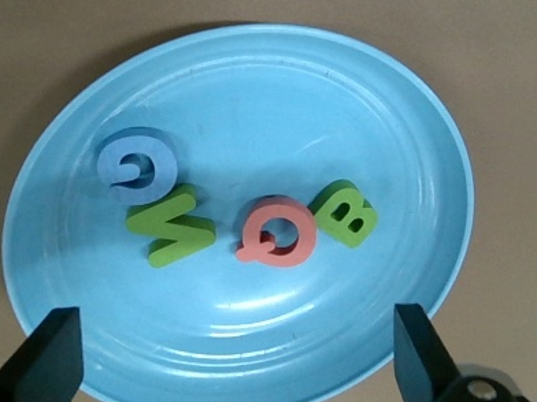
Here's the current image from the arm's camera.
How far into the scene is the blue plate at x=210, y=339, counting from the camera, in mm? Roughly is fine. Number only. 259
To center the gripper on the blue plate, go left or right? left
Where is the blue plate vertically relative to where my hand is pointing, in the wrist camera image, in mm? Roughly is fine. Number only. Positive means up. -57
